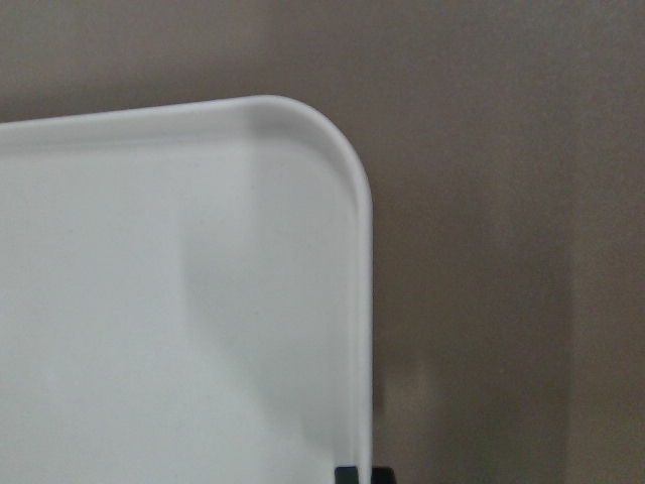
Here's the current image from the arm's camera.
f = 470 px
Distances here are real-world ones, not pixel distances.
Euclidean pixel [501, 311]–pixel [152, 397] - 0.133 m
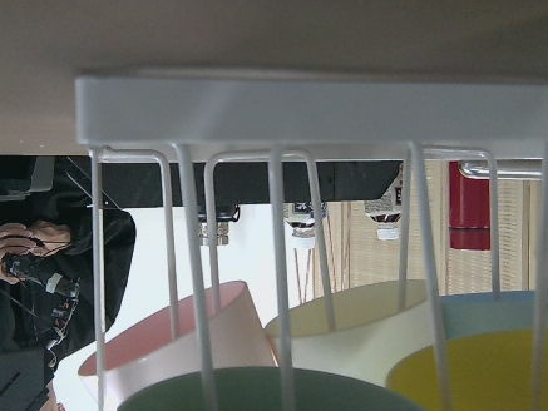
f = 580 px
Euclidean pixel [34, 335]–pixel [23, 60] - 1.306 m
